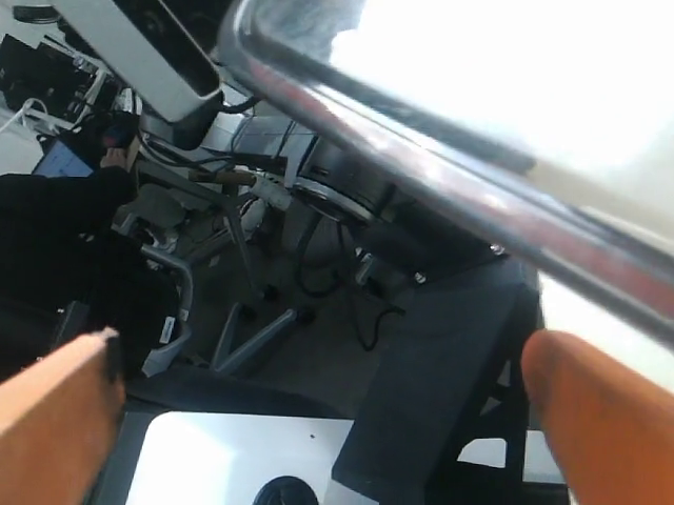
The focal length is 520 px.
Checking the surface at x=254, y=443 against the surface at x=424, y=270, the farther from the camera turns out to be the surface at x=254, y=443.
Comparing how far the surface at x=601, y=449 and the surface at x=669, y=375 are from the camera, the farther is the surface at x=669, y=375.
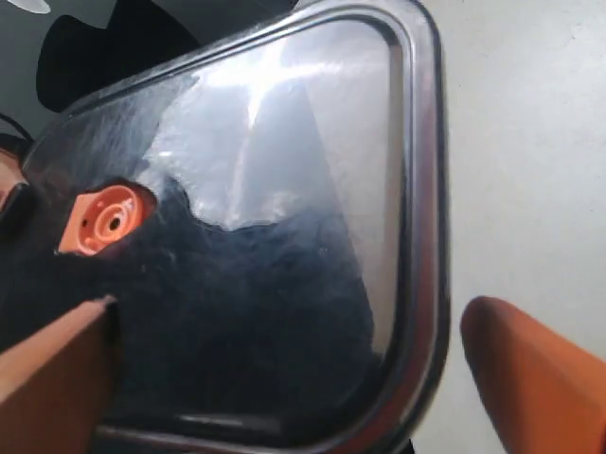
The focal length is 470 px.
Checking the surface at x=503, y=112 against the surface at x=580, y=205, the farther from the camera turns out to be the surface at x=503, y=112.
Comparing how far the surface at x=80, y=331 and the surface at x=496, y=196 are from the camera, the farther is the surface at x=496, y=196.
